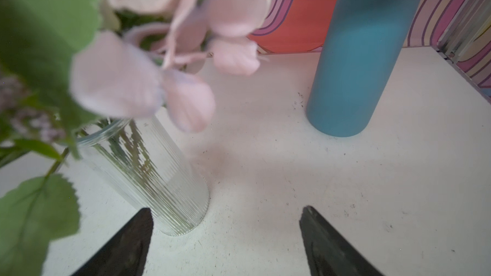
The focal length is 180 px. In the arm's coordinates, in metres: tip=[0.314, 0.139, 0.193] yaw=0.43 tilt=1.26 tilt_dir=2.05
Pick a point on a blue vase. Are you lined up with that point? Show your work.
Blue vase: pixel (376, 7)
Going straight down, the gripper lands at: (248, 268)
Error right in the picture ≈ 0.157 m
Error up in the picture ≈ 0.165 m
Picture right, in the arm's axes = (cos(yaw), sin(yaw)) = (cos(0.43), sin(0.43)) = (0.909, 0.417)
Picture up, in the arm's axes = (-sin(yaw), cos(yaw)) = (-0.417, 0.909)
Move = error right × picture right + error up × picture up = 0.157 × (0.909, 0.417) + 0.165 × (-0.417, 0.909) = (0.074, 0.215) m
Target = tip + move = (0.314, 0.139) + (0.074, 0.215) = (0.388, 0.354) m
Distance to move = √(0.074² + 0.215²) = 0.227 m
Lined up (within 0.02 m)? 0.227 ≥ 0.02, so no
